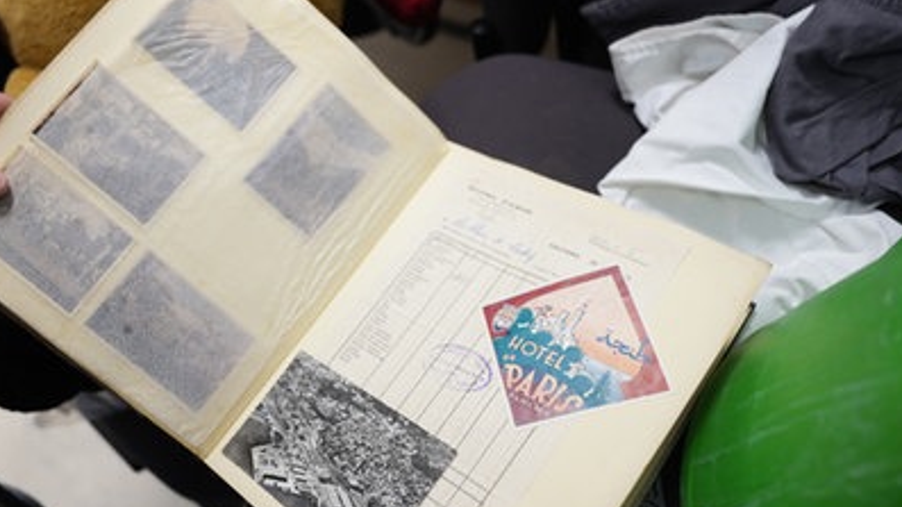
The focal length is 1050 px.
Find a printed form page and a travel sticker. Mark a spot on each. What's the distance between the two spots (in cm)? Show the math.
Printed form page: at (455, 376), depth ≈ 60.9 cm
Travel sticker: at (573, 348), depth ≈ 59.3 cm
Difference across the image ≈ 6.7 cm
Depth difference = 60.9 - 59.3 = 1.6 cm
Total distance = √(difference across the image² + depth difference²) = √(6.7² + 1.6²) = 6.9 cm
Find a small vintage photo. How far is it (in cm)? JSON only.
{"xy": [339, 460], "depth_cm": 60.2}
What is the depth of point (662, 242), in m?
0.608
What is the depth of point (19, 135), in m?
0.626
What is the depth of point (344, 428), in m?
0.609
